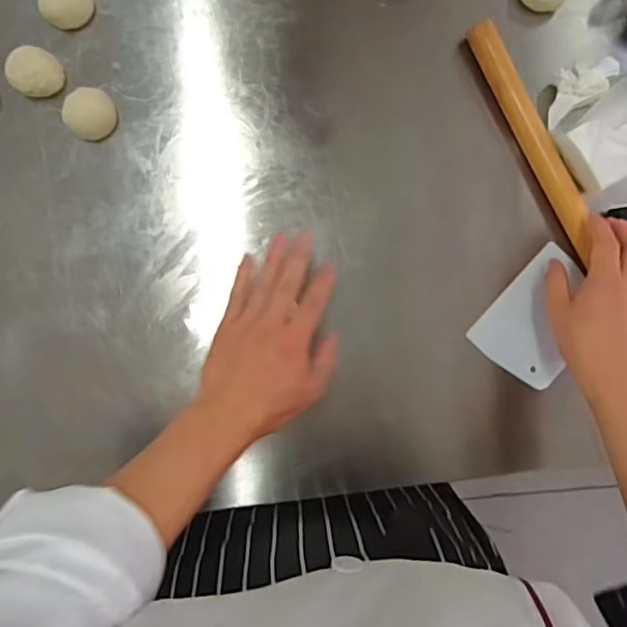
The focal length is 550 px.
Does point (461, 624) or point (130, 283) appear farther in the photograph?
point (130, 283)

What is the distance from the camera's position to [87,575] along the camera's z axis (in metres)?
0.322

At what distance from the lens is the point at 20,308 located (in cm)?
50.8

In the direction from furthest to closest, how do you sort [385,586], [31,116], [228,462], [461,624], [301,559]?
[31,116]
[301,559]
[228,462]
[385,586]
[461,624]

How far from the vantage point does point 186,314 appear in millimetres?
527

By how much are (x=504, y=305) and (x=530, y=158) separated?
0.483 ft

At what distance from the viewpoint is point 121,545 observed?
13.62 inches

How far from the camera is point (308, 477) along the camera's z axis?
0.610m

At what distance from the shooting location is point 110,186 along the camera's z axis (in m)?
0.521

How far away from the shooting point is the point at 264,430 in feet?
1.433

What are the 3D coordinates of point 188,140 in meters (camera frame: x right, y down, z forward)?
(-0.122, -0.170, 0.525)

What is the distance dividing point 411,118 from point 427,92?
0.031 m

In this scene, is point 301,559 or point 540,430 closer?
point 301,559

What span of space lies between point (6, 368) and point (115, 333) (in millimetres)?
102

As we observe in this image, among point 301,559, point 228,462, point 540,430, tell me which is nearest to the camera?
point 228,462

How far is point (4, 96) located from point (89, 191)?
0.402 ft

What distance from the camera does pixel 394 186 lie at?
541mm

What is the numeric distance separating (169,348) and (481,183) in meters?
0.343

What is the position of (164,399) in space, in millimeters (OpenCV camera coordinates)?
(-139, 78, 527)

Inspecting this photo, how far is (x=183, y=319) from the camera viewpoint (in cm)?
52.7

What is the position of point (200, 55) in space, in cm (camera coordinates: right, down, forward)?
(-11.1, -25.5, 51.9)

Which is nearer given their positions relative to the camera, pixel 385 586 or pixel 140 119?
pixel 385 586

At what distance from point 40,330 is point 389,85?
1.349 ft
